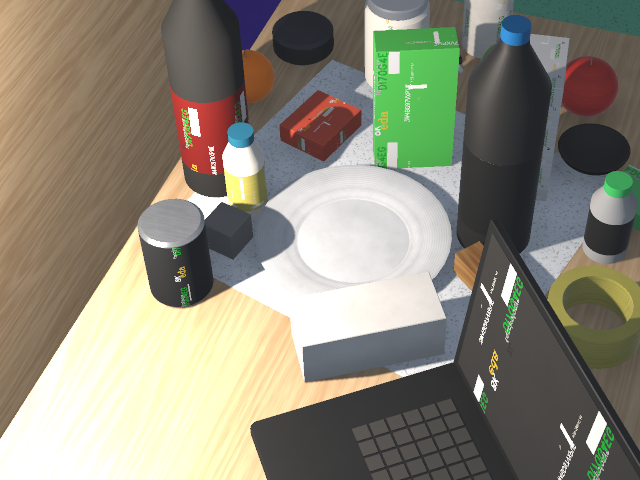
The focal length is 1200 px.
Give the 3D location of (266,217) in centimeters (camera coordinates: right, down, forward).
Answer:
(-6.5, -2.7, 145.3)

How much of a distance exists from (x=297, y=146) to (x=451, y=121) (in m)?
0.207

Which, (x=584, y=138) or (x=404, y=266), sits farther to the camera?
(x=584, y=138)

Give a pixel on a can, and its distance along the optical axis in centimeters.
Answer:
(303, 38), 165.0 centimeters

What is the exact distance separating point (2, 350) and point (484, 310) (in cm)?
80.0

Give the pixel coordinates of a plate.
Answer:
[351, 229]

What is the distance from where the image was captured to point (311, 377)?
1.301 metres

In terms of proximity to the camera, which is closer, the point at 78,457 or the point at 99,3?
the point at 78,457

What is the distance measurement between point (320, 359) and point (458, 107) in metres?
0.475

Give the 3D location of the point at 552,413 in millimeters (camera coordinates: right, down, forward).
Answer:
(212, 158, 1097)

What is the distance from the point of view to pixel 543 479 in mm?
1140

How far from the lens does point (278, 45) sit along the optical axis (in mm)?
1656

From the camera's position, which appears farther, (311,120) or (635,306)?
(311,120)

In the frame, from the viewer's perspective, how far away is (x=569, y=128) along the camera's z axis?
1530 mm

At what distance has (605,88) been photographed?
5.009 ft

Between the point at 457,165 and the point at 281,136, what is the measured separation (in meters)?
0.229

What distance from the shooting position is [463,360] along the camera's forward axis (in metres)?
1.276

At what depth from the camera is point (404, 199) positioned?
1.472m

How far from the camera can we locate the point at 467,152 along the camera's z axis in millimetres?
1324
